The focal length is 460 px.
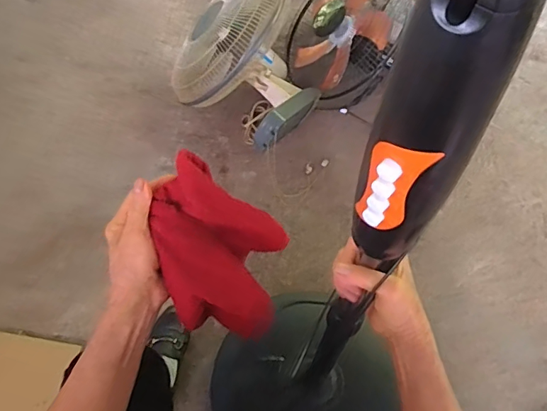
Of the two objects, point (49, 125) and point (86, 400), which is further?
point (49, 125)

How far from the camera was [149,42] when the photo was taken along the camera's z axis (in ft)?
4.906

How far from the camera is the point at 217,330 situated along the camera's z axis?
94.0cm

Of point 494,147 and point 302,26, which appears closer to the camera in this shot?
point 494,147

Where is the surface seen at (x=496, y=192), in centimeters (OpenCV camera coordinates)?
(55.7, -3.3, 115.4)

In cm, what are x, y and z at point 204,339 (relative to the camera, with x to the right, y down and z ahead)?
(-14.2, 27.4, 94.9)

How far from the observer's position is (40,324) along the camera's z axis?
0.928 meters

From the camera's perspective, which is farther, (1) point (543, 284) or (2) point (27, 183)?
(2) point (27, 183)

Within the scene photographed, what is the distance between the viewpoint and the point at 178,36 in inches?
59.87

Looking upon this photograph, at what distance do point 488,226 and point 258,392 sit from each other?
26.24 inches

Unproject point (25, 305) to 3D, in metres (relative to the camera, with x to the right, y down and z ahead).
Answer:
(-0.507, 0.205, 0.943)

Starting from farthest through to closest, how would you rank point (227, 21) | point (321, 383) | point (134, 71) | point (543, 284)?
point (134, 71), point (227, 21), point (543, 284), point (321, 383)

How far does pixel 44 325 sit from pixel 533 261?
1.070m

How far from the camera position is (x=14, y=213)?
1103 mm

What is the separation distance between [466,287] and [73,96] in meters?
1.142

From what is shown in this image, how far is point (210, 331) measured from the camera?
0.946 meters

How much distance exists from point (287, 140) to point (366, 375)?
634 millimetres

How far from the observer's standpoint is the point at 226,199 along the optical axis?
1.424ft

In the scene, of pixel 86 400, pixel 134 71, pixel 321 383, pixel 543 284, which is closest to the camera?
pixel 86 400

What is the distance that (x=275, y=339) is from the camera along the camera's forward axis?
2.891ft

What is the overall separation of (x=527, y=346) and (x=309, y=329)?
0.471m

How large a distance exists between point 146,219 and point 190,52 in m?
0.872

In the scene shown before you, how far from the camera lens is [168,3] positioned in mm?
1602
